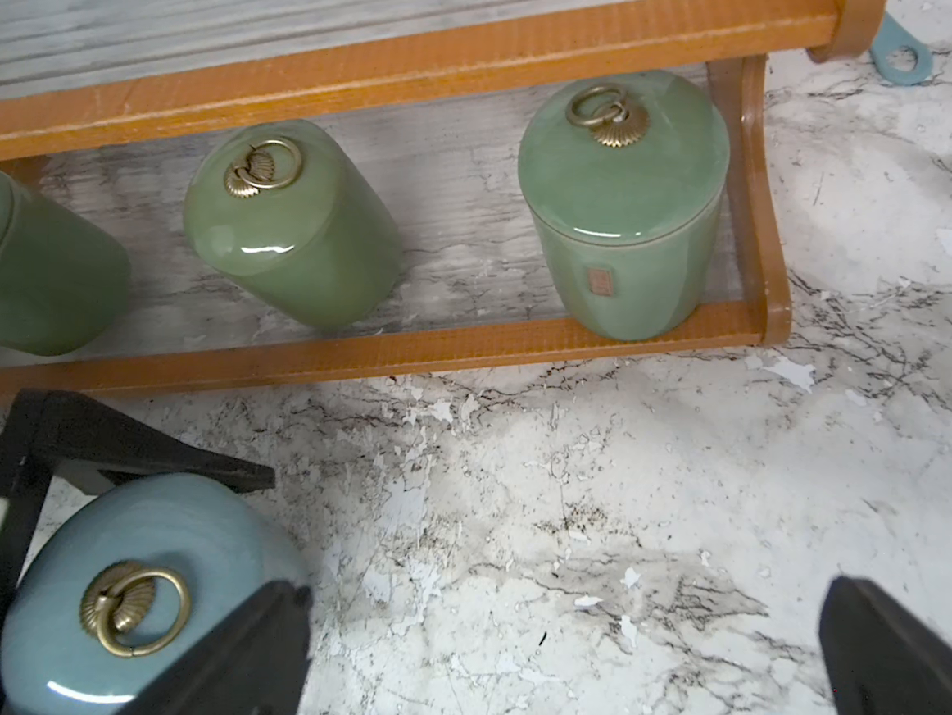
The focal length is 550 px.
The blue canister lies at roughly 19.2 cm from the camera.
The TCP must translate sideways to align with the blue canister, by 14.1 cm to the left.
